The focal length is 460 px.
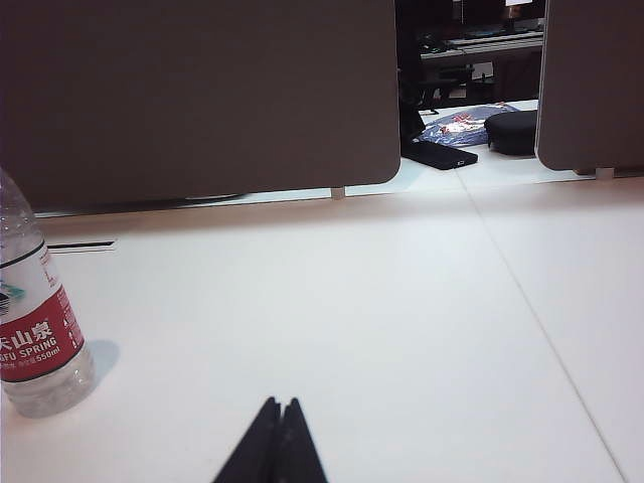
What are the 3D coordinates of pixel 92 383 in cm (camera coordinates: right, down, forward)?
(-19.2, 11.7, 37.4)

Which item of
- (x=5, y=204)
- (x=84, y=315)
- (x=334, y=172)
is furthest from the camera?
(x=334, y=172)

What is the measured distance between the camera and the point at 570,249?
0.50 meters

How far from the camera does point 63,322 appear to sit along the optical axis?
0.35m

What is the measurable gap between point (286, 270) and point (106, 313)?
0.20m

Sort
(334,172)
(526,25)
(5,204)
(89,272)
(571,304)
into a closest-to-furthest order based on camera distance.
(5,204)
(571,304)
(89,272)
(334,172)
(526,25)

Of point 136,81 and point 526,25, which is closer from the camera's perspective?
point 136,81

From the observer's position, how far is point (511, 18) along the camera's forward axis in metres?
3.21

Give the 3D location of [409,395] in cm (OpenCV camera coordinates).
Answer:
(5.8, 11.2, 32.9)

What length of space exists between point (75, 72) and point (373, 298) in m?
0.55

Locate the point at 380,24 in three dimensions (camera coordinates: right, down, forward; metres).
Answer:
(0.068, -0.277, 0.590)

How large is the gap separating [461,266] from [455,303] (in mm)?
73

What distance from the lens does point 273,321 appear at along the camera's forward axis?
0.43 metres

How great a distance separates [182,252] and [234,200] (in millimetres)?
192

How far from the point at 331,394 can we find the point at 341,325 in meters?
0.09

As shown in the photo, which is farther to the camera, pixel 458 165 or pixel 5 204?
pixel 458 165

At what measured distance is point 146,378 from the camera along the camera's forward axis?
380mm

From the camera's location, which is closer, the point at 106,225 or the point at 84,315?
the point at 84,315

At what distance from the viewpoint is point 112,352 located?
418 millimetres

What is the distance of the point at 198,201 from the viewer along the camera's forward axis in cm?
79.2

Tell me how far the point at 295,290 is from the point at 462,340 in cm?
18.1

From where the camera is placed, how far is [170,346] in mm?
416

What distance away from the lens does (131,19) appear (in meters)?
0.62
